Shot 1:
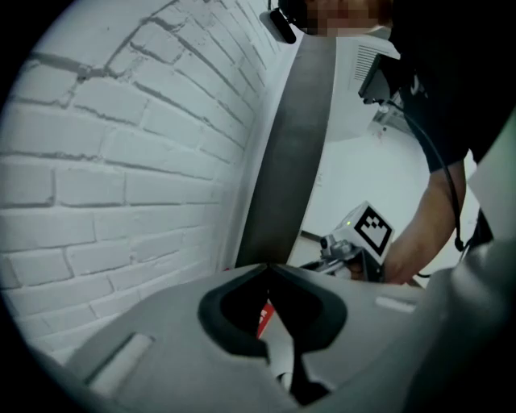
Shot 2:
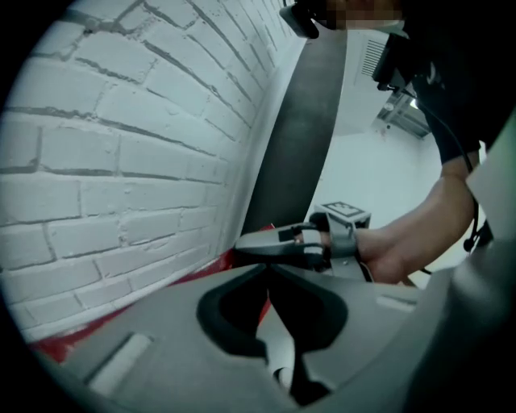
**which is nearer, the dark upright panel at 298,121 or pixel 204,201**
pixel 204,201

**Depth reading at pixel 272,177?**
roughly 0.397 m

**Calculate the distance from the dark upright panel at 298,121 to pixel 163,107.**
roughly 0.378 m

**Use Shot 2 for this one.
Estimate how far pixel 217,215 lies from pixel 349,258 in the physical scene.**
roughly 0.336 m

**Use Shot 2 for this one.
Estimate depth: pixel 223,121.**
roughly 0.242 m

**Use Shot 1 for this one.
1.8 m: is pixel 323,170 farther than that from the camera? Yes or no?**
yes

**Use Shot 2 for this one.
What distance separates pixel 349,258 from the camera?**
roughly 0.102 m

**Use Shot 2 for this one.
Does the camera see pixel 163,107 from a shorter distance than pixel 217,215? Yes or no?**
yes

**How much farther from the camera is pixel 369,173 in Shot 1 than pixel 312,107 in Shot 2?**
2.084 m

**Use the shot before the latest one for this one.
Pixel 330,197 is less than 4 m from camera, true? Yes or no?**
yes

